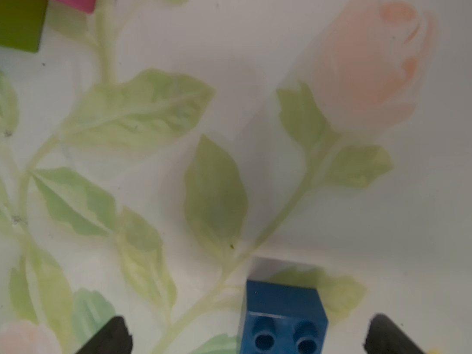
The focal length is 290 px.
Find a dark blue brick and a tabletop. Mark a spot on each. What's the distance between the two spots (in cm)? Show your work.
Dark blue brick: at (281, 334), depth ≈ 11.3 cm
Tabletop: at (470, 91), depth ≈ 11.4 cm
Gap across the image ≈ 11.5 cm
Depth gap = 11.4 − 11.3 = 0.1 cm
Straight-line distance = √(gap across the image² + depth gap²) = √(11.5² + 0.1²) = 11.5 cm
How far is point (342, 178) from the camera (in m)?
0.121
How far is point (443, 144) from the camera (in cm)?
11.9
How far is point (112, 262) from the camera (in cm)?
12.8
